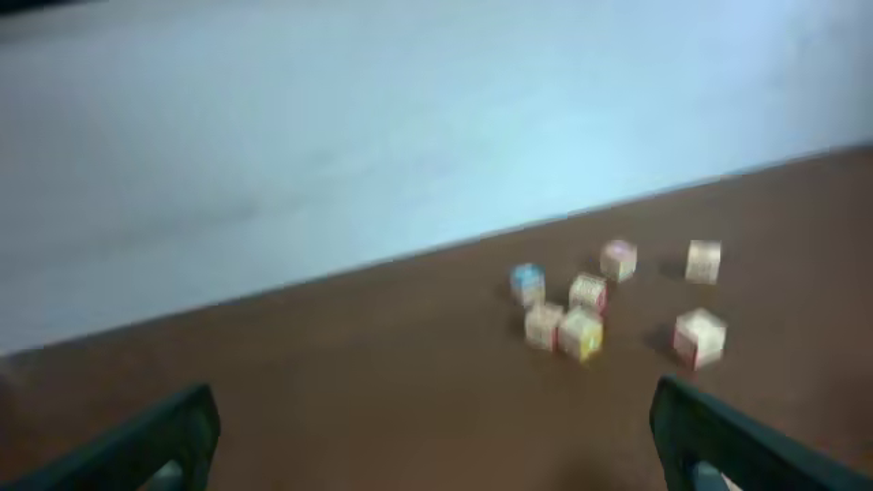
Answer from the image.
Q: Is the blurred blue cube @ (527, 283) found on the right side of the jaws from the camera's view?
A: Yes.
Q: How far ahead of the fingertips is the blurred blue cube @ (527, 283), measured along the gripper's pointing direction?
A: 14.4 in.
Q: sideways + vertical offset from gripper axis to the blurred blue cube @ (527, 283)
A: Right 4.0 in and down 7.4 in.
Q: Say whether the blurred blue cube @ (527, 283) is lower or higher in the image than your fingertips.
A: Higher.
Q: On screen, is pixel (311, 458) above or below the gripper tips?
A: Below.
